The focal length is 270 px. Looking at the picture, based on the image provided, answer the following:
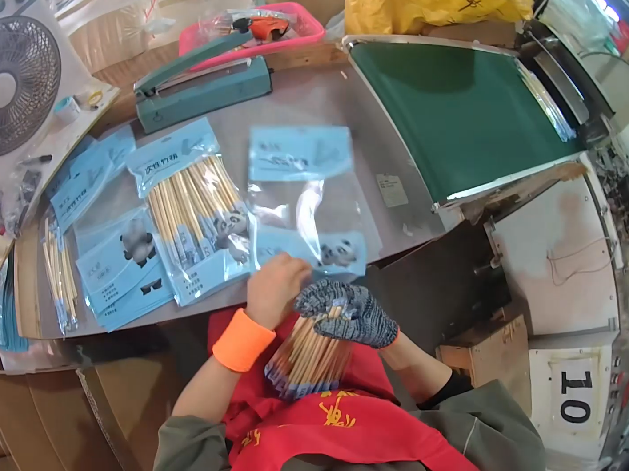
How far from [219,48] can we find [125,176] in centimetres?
32.2

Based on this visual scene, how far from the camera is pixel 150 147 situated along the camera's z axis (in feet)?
1.510

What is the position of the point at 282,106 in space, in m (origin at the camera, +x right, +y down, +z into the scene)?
(-0.065, -0.279, 0.541)

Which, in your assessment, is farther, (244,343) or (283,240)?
(283,240)

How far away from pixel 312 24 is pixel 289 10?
5.80 inches

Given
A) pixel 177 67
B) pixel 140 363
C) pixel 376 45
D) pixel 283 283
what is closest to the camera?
pixel 283 283

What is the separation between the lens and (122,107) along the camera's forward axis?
1.533ft

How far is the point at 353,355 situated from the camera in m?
0.466

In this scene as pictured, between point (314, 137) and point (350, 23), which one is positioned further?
point (350, 23)

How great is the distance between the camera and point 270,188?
0.475 metres

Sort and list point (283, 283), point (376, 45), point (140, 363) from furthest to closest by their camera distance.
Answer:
point (140, 363) → point (376, 45) → point (283, 283)

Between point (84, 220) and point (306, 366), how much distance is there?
1.677ft

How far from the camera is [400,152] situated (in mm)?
540

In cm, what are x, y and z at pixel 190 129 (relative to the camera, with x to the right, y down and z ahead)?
(-25.4, -22.2, 49.7)

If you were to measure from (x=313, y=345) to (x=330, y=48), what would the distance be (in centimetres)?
64.3

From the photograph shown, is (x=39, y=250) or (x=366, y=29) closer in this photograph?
(x=39, y=250)

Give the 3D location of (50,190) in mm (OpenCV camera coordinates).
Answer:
(-642, -101, 426)

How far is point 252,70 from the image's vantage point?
0.490 m

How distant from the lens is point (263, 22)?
509 mm

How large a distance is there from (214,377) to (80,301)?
331 mm

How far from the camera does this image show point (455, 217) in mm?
458

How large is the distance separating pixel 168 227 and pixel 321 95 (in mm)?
429

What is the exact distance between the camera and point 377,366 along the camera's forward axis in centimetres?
46.6
